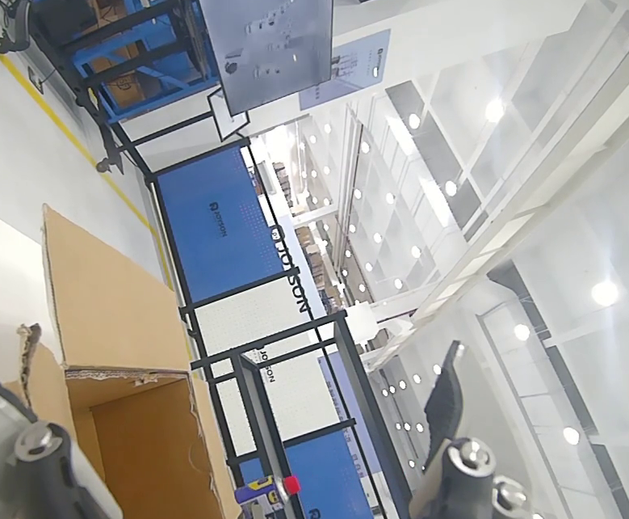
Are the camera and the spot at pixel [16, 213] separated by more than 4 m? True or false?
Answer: False
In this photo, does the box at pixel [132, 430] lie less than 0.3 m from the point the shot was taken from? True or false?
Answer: False
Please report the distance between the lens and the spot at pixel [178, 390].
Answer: I'd say 0.51 m.
